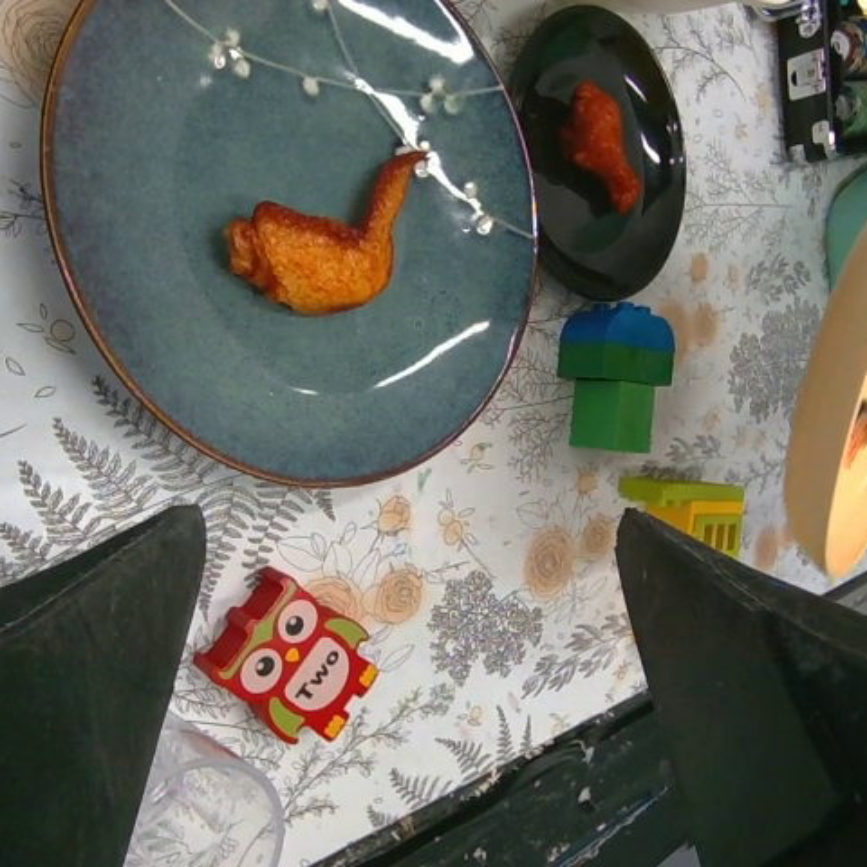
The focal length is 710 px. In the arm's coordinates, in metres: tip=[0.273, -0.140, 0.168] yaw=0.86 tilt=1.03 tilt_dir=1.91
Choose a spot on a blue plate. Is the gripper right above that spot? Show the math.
Blue plate: at (217, 109)
Going straight down, the gripper lands at: (161, 473)
Error right in the picture ~ 0.015 m
Error up in the picture ~ 0.133 m
Picture right, in the arm's axes = (cos(yaw), sin(yaw)) = (cos(0.86), sin(0.86)) = (0.652, 0.758)
Picture up, in the arm's axes = (-sin(yaw), cos(yaw)) = (-0.758, 0.652)
Move = error right * picture right + error up * picture up = 0.015 * (0.652, 0.758) + 0.133 * (-0.758, 0.652) = (-0.091, 0.098) m
Goal = tip + move = (0.273, -0.140) + (-0.091, 0.098) = (0.182, -0.042) m
Distance to move = sqrt((-0.091)**2 + 0.098**2) = 0.134 m
Lined up (within 0.02 m)? 0.134 >= 0.02, so no
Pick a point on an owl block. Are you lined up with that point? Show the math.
Owl block: at (288, 660)
Going straight down, the gripper lands at: (161, 473)
Error right in the picture ~ 0.044 m
Error up in the picture ~ -0.076 m
Picture right, in the arm's axes = (cos(yaw), sin(yaw)) = (cos(0.86), sin(0.86)) = (0.652, 0.758)
Picture up, in the arm's axes = (-sin(yaw), cos(yaw)) = (-0.758, 0.652)
Move = error right * picture right + error up * picture up = 0.044 * (0.652, 0.758) + (-0.076) * (-0.758, 0.652) = (0.086, -0.016) m
Goal = tip + move = (0.273, -0.140) + (0.086, -0.016) = (0.359, -0.156) m
Distance to move = sqrt(0.086**2 + (-0.016)**2) = 0.087 m
Lined up (within 0.02 m)? 0.087 >= 0.02, so no
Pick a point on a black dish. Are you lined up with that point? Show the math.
Black dish: at (613, 244)
Going straight down, the gripper lands at: (161, 473)
Error right in the picture ~ 0.247 m
Error up in the picture ~ 0.118 m
Picture right, in the arm's axes = (cos(yaw), sin(yaw)) = (cos(0.86), sin(0.86)) = (0.652, 0.758)
Picture up, in the arm's axes = (-sin(yaw), cos(yaw)) = (-0.758, 0.652)
Move = error right * picture right + error up * picture up = 0.247 * (0.652, 0.758) + 0.118 * (-0.758, 0.652) = (0.072, 0.264) m
Goal = tip + move = (0.273, -0.140) + (0.072, 0.264) = (0.345, 0.124) m
Distance to move = sqrt(0.072**2 + 0.264**2) = 0.274 m
Lined up (within 0.02 m)? 0.274 >= 0.02, so no
